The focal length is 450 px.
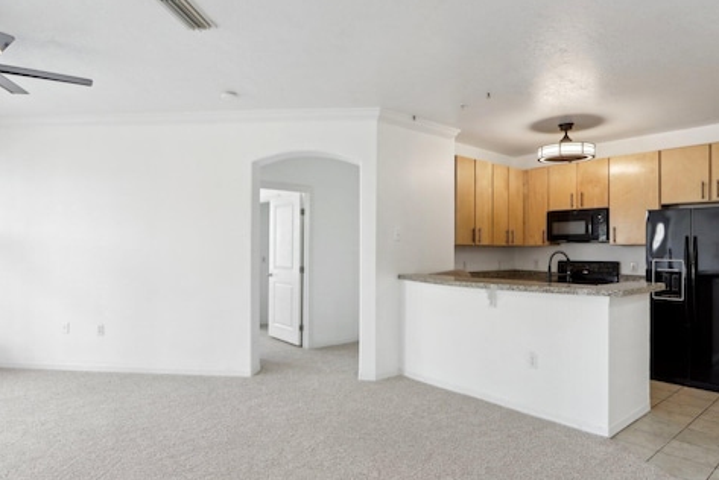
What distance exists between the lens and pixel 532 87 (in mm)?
3562

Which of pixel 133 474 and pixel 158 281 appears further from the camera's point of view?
pixel 158 281

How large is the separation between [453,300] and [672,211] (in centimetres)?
233

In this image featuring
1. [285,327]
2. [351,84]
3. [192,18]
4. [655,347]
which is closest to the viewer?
[192,18]

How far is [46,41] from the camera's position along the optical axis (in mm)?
2852

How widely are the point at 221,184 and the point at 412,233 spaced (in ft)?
6.45

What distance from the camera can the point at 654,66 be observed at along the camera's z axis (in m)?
3.11

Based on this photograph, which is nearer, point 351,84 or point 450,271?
point 351,84

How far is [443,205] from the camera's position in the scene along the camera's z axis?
4.89 m

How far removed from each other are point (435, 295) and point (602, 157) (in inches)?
113

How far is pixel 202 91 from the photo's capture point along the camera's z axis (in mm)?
3815

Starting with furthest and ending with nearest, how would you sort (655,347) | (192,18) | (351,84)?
(655,347)
(351,84)
(192,18)

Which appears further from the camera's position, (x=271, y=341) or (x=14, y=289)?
(x=271, y=341)

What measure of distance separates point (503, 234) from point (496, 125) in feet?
5.24

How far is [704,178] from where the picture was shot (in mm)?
4380

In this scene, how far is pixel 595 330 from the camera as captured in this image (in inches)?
124

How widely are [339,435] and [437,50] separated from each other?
2637 mm

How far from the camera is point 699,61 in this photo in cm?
303

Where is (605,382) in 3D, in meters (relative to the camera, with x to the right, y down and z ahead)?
(1.68, 0.97, 3.10)

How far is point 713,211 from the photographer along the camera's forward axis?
13.4 ft

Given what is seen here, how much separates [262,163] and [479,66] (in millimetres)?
2322

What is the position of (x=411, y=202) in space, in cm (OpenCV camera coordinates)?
(52, -38, 458)

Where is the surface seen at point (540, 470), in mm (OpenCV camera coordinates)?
(1043, 1326, 2633)
